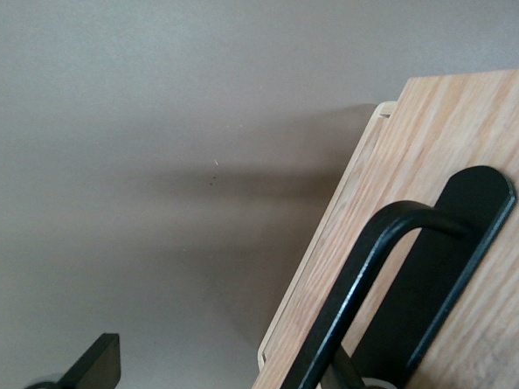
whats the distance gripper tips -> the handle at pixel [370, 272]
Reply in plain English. The straight-line distance between the gripper tips and the handle at pixel [370, 272] is 0.080 m.
